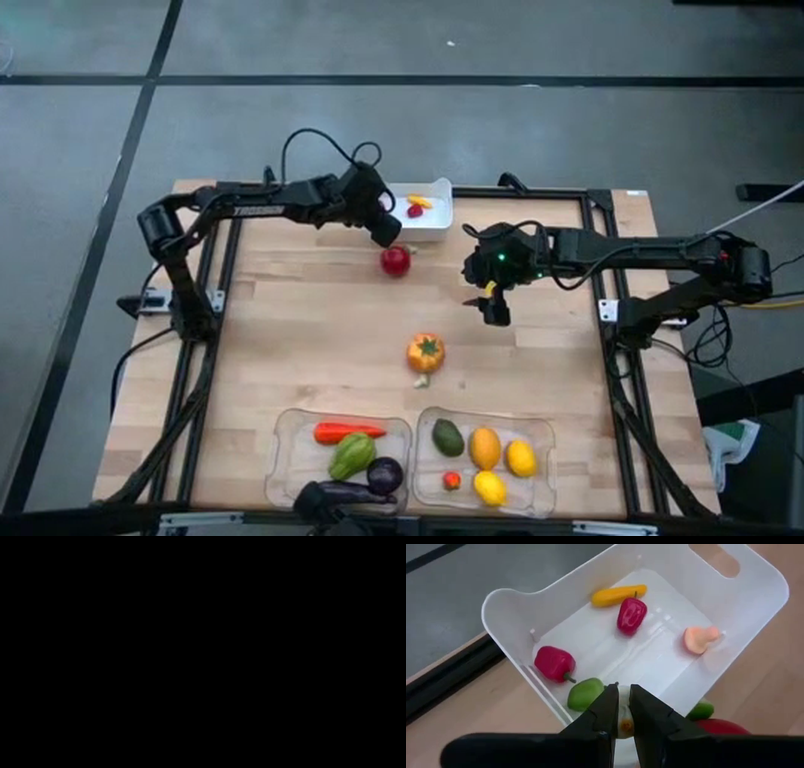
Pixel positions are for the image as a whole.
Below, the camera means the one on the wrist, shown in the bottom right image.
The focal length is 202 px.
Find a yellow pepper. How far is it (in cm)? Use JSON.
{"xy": [618, 594], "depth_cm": 21.1}
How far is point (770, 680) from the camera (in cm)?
21.5
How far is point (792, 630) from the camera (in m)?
0.239
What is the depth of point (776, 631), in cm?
23.6
